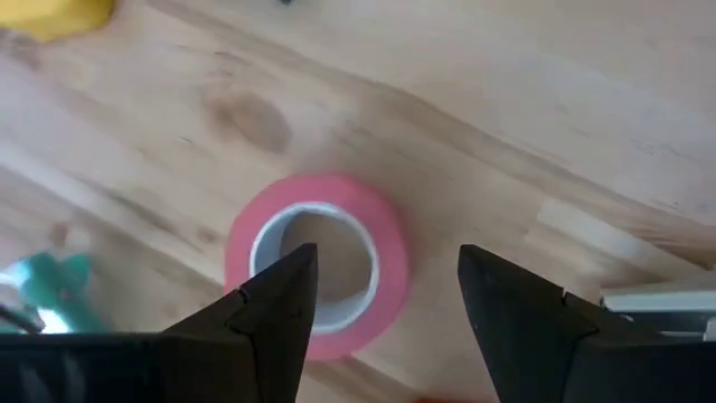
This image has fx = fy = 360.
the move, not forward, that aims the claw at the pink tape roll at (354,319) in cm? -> left 1.2 and down 1.8
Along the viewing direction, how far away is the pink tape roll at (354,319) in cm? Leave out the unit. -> 11.5
